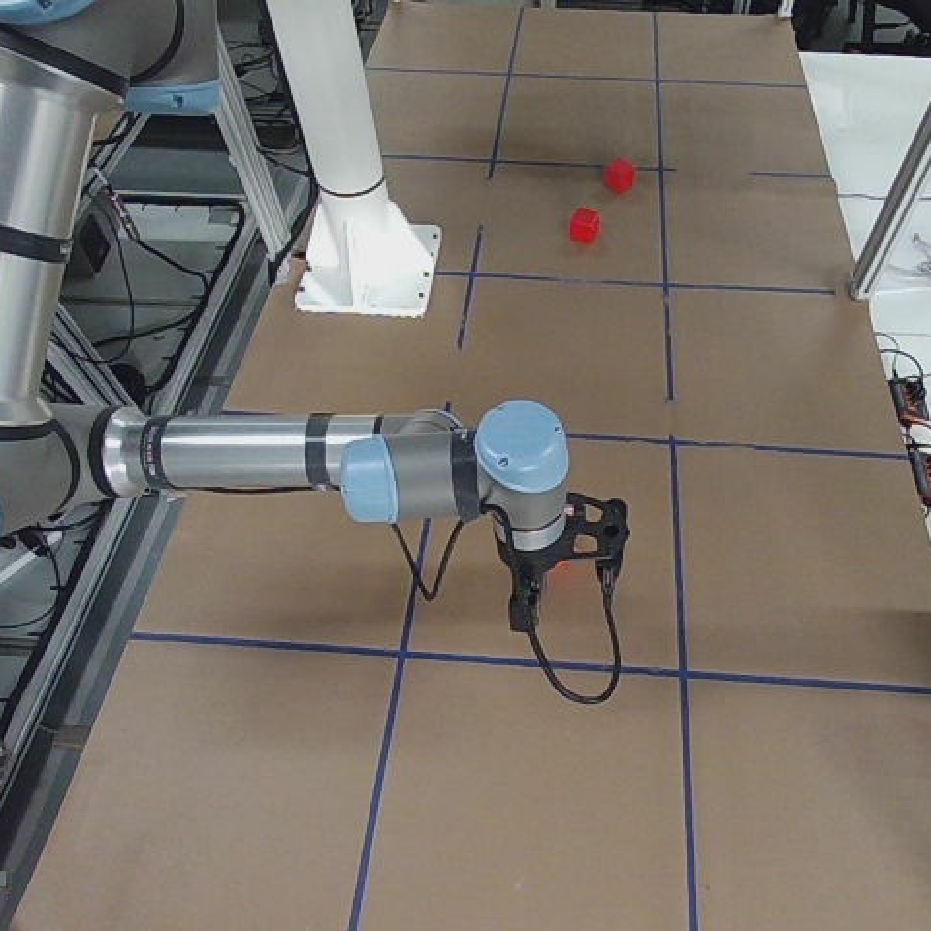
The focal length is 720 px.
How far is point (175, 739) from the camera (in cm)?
95.9
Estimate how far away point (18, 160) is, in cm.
54.1
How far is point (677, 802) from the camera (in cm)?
91.5
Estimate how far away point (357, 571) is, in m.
1.096
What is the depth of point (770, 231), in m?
1.571
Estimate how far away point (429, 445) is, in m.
0.609
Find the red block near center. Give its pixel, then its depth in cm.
(584, 224), 151.8 cm
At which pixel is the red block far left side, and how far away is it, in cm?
(619, 173), 162.0 cm
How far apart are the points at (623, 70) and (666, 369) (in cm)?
109.0
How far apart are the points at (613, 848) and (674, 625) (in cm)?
30.7
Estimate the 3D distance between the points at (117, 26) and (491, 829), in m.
0.905
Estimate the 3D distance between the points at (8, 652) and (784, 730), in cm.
183.7
